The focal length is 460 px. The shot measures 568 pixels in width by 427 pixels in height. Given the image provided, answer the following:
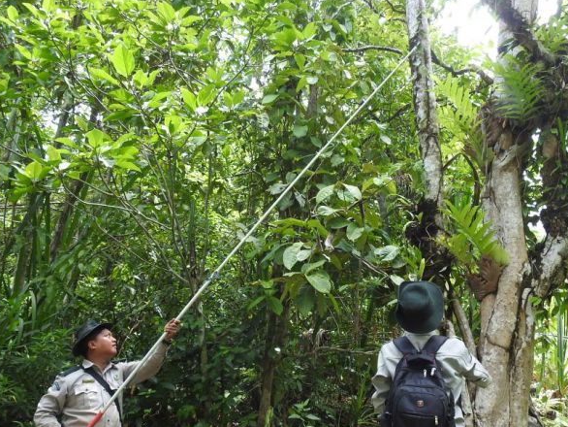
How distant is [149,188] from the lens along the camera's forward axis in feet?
13.3

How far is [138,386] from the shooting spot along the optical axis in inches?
137

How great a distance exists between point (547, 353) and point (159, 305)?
707 cm

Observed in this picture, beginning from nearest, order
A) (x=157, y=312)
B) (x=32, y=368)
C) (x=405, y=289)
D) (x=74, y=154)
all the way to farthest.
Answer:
(x=405, y=289) < (x=74, y=154) < (x=32, y=368) < (x=157, y=312)

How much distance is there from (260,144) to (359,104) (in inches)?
43.5

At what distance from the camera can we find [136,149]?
2599 mm

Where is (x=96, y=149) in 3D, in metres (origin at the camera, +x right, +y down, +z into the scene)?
(-1.00, -0.34, 2.51)

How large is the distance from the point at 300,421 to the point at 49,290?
2.38m

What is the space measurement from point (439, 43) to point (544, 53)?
98.8 inches

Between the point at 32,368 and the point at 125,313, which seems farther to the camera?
the point at 125,313

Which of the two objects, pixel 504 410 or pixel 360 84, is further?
pixel 360 84

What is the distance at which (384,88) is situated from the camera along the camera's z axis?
177 inches

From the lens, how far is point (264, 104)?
3325 mm

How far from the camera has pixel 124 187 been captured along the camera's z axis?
3.47 meters

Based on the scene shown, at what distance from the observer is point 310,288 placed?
2.64 metres

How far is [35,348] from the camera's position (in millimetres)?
3274

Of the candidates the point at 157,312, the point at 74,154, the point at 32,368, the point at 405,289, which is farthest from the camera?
the point at 157,312

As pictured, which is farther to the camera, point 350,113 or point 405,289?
point 350,113

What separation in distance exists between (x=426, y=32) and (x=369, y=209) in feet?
4.89

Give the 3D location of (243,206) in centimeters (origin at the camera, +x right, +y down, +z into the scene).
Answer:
(-39, -7, 447)

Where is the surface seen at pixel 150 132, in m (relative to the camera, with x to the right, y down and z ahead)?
(-0.91, -0.55, 3.21)

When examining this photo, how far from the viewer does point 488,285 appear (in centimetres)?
298

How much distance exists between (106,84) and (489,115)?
2.76m
